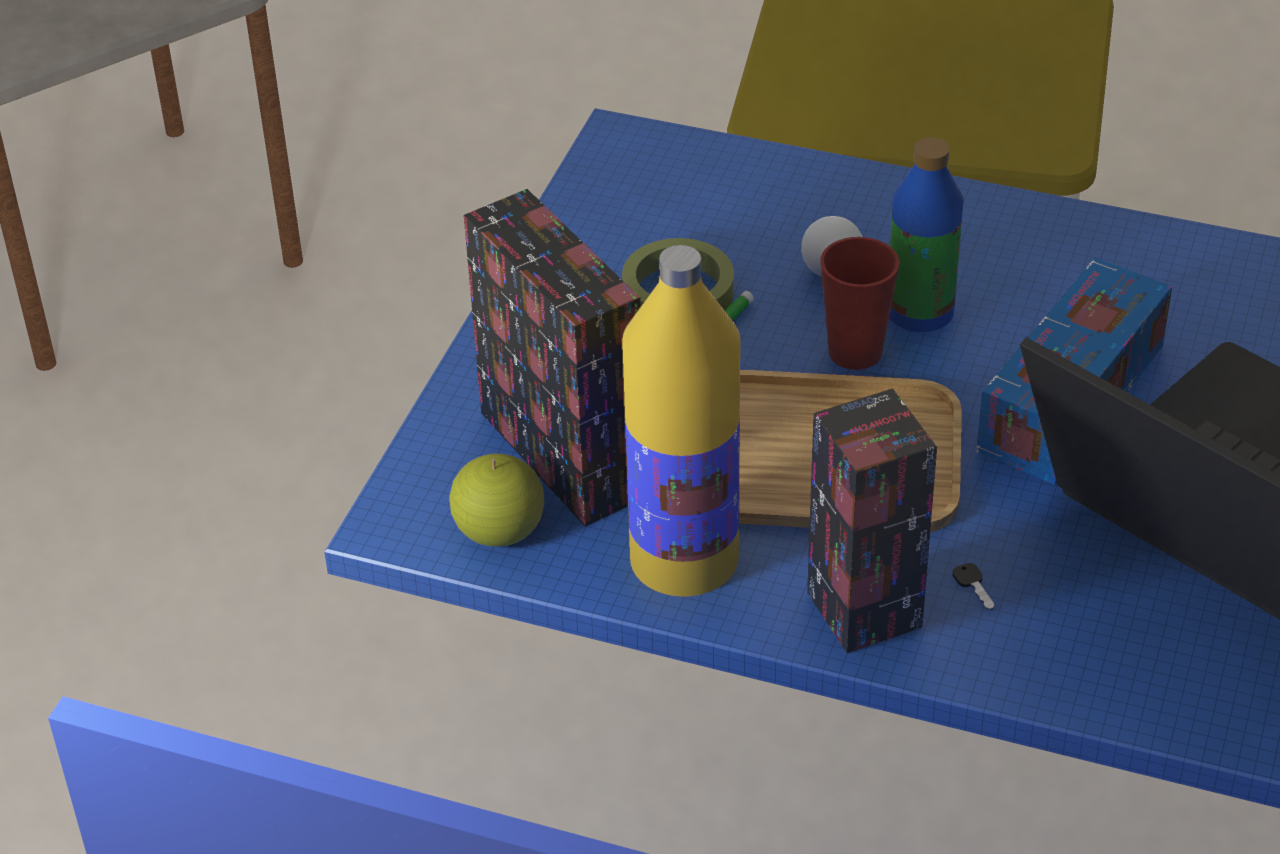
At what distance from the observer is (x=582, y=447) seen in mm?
1984

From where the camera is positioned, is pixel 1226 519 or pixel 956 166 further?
pixel 956 166

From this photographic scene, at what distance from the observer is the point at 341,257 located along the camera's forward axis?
11.640 ft

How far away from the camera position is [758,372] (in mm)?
2161

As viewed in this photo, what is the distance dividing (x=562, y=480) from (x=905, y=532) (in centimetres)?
31.8

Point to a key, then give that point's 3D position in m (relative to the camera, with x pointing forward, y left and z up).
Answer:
(973, 580), at (1.987, -0.266, -0.122)

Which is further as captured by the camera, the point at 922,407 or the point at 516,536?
the point at 922,407

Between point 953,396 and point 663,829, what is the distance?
0.849 m

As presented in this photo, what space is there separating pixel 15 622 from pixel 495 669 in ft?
1.959

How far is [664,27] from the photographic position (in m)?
3.953

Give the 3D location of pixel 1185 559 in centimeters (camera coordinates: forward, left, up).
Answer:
(199.1, -43.6, -10.6)

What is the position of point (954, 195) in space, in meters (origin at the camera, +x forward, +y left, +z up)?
(2.132, -0.269, 0.198)

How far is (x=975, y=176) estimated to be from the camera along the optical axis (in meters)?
2.916

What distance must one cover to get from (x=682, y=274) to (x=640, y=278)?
0.474 meters

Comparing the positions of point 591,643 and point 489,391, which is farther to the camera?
point 591,643

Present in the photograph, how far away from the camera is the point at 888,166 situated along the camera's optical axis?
2.391 m

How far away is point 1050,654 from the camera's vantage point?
1932 mm

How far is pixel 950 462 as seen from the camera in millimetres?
2087
